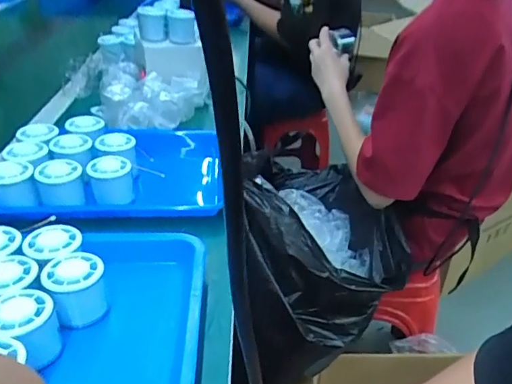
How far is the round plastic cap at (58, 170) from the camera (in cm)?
64.4
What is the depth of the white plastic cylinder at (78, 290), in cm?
50.2
